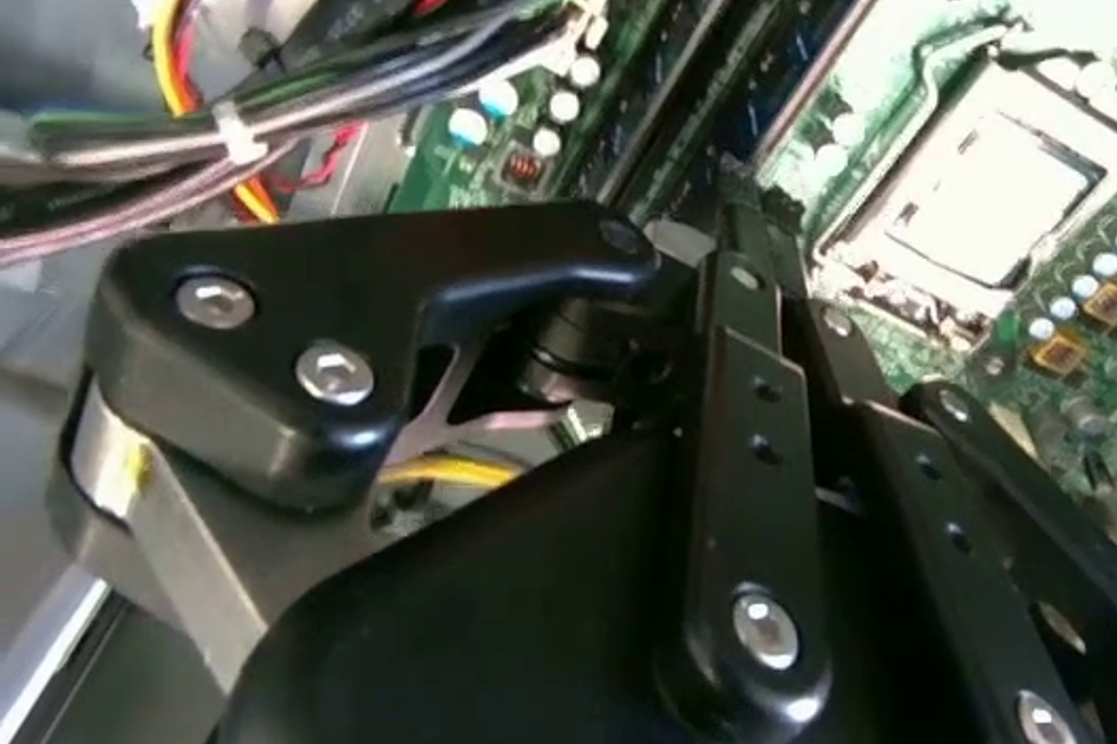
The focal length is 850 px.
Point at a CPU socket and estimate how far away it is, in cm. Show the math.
Position in the image: (1014, 164)
Opposite edges: (878, 308), (1075, 98)
Apparent size = √((1075 − 878)² + (308 − 98)²) = 288 px
Real size ≈ 6.5 cm
Depth = focal length × real size ÷ apparent size = 850 × 6.5 ÷ 288 = 19.2 cm
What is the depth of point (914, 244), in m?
0.194
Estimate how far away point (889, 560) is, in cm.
8.2
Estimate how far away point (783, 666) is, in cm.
6.1
